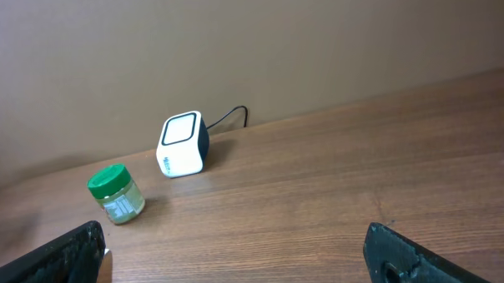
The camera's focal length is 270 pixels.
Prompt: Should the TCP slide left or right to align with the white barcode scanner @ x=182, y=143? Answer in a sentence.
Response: Relative to the gripper, the white barcode scanner @ x=182, y=143 is on the left.

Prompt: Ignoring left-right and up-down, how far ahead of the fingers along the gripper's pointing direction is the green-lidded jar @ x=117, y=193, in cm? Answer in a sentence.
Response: To be level with the green-lidded jar @ x=117, y=193, the gripper must still advance 28.1 centimetres.

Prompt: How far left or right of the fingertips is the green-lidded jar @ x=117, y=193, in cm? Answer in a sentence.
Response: With respect to the gripper tips, the lateral displacement of the green-lidded jar @ x=117, y=193 is 18.9 centimetres to the left.

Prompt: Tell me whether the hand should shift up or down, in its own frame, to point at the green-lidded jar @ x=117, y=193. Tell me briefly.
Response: Shift down.

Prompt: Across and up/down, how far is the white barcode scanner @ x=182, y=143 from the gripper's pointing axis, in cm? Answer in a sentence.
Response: Move the gripper 10.2 centimetres to the left and 15.7 centimetres down.

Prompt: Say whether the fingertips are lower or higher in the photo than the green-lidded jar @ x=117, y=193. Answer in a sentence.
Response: In the photo, the fingertips appear lower than the green-lidded jar @ x=117, y=193.

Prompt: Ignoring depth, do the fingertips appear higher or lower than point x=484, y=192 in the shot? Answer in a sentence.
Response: The fingertips are lower in the shot.

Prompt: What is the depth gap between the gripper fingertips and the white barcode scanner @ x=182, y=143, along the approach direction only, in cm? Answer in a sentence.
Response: Measured along the approach axis, the fingertips are short of the white barcode scanner @ x=182, y=143 by 39.1 centimetres.

